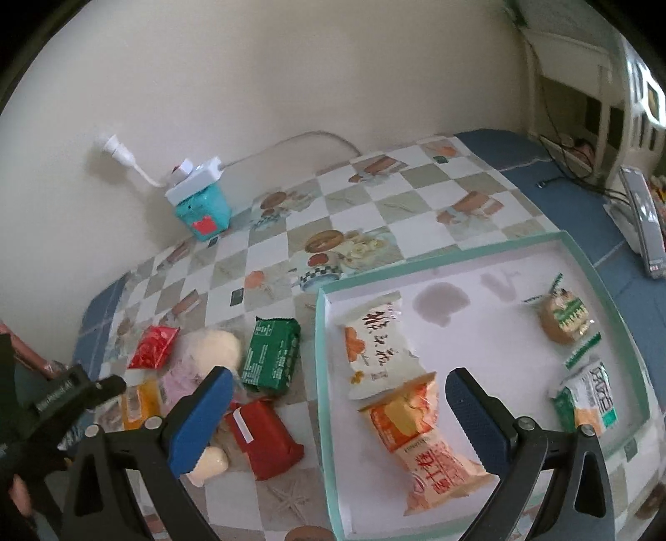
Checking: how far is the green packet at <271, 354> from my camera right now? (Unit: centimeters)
22.7 centimeters

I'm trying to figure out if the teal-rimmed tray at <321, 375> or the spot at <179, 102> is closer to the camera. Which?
the teal-rimmed tray at <321, 375>

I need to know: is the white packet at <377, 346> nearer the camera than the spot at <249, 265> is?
yep

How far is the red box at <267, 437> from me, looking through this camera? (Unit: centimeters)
18.1 centimeters

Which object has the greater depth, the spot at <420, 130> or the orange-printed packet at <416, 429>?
the spot at <420, 130>

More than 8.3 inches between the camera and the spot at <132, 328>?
yep

